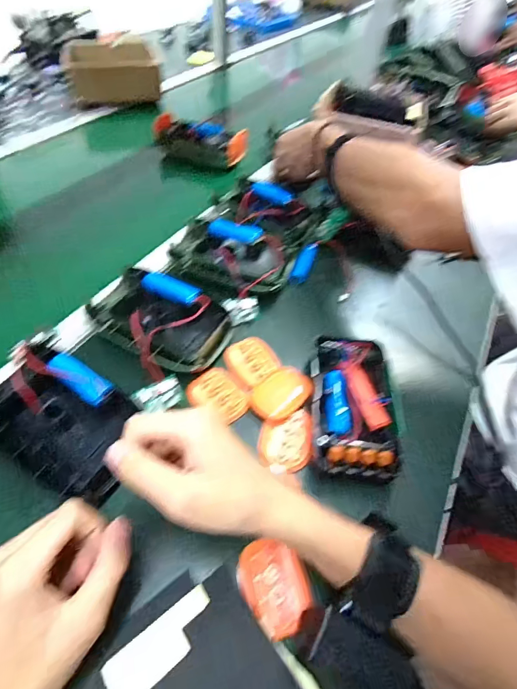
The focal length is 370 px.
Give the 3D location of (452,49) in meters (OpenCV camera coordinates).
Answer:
(0.488, -0.744, 0.931)

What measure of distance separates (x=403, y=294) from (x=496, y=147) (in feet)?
1.808

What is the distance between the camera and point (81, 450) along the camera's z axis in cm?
31.8

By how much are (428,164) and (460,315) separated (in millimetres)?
181

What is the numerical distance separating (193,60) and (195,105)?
0.482 feet

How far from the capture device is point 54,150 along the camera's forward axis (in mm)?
781

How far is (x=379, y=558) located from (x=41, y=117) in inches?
38.29

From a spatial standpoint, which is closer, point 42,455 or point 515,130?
point 42,455

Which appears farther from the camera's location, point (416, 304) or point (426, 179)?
point (416, 304)

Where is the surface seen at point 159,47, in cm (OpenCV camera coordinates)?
(-32.2, -96.6, 117.8)

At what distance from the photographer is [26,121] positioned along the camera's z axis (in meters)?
0.747

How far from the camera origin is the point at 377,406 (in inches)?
14.01

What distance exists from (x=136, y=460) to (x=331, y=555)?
0.140m

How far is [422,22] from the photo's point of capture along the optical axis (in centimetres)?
113.9

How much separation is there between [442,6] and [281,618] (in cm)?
156.7

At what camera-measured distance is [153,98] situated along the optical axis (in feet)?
2.854

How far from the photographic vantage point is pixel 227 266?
0.447m

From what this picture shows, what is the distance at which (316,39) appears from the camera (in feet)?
5.940

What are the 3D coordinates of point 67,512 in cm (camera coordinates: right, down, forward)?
(-12.0, 10.6, 23.6)

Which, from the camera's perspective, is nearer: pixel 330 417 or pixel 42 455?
pixel 42 455

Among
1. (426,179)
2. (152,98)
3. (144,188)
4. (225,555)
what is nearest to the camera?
(225,555)

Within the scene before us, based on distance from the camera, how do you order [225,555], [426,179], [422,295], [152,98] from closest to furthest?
[225,555], [426,179], [422,295], [152,98]

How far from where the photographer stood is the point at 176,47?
1183 mm
